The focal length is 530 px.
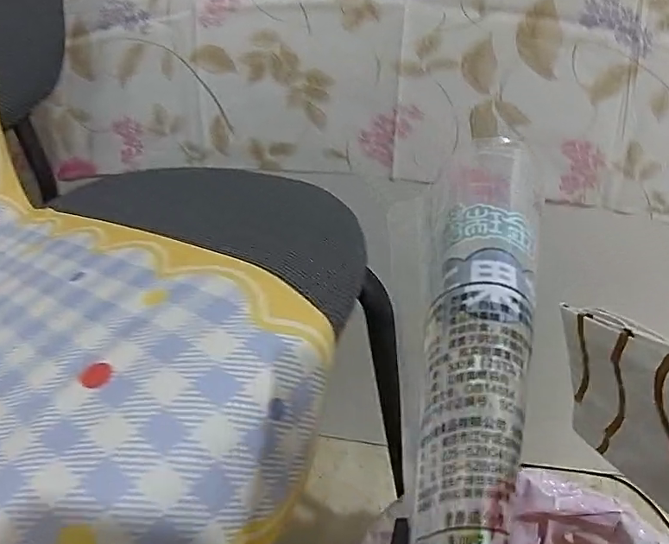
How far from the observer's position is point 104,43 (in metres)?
0.548

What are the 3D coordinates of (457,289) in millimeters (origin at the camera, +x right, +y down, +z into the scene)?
(24, 3, 102)

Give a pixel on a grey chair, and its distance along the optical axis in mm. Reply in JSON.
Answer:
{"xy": [235, 229], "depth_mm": 314}

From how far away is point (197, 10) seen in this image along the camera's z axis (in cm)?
50.7

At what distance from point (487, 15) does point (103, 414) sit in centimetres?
44.4

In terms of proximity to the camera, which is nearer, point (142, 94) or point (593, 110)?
point (593, 110)

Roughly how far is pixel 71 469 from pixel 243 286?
12.0 centimetres

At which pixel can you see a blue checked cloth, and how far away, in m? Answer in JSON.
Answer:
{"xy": [10, 383], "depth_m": 0.215}

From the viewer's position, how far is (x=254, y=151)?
57.6 centimetres

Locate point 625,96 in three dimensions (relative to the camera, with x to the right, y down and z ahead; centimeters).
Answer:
(26.0, -18.4, 43.6)

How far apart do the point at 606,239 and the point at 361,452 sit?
46.7 cm

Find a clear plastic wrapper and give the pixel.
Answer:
(476, 358)

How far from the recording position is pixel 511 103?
0.476 metres

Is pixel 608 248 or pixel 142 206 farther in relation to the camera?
pixel 608 248

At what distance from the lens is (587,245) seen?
0.520 meters

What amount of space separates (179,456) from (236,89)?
0.447m

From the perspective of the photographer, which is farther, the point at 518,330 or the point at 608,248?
the point at 608,248

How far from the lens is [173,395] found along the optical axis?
0.204 m

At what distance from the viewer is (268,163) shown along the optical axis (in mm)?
578

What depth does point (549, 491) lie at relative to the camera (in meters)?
0.358
